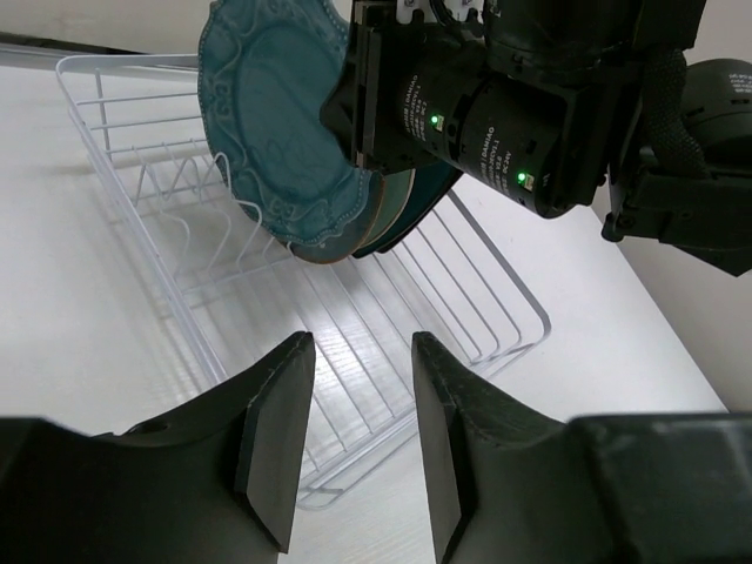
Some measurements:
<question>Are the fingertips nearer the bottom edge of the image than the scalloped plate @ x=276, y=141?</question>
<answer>yes</answer>
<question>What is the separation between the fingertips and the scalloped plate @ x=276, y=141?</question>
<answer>28.7 cm</answer>
